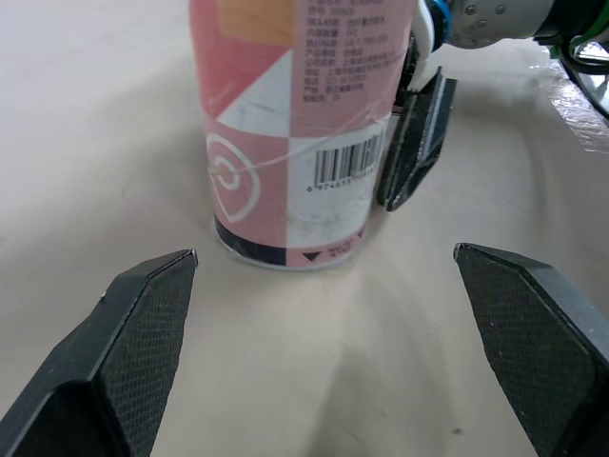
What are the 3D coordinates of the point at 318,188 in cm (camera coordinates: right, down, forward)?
(0.4, -1.2, 11.4)

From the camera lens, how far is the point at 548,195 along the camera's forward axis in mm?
173

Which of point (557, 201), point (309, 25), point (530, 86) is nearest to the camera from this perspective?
point (309, 25)

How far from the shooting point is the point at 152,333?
0.239 ft

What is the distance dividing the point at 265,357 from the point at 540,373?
7.2 centimetres

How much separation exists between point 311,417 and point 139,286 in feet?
0.19

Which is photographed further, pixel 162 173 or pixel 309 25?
pixel 162 173

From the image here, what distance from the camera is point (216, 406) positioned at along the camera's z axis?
10.0cm

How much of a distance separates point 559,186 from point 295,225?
0.456 ft

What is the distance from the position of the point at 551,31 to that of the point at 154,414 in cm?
28.0

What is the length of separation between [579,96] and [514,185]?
13.9 centimetres

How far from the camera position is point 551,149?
0.672 ft

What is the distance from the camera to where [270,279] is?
0.14 metres

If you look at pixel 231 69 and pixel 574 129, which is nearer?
pixel 231 69

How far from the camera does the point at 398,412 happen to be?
0.10 meters

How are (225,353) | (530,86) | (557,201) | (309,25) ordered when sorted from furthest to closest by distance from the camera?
(530,86)
(557,201)
(225,353)
(309,25)

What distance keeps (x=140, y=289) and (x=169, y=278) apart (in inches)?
0.47

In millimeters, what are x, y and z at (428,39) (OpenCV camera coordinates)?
(57, -88, 172)

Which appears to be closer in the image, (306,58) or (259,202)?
(306,58)

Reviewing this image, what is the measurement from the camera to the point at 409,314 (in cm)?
12.4

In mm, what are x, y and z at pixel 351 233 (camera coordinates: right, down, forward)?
(17, 2, 137)

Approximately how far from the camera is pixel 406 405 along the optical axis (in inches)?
4.00

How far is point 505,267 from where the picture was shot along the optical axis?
79mm
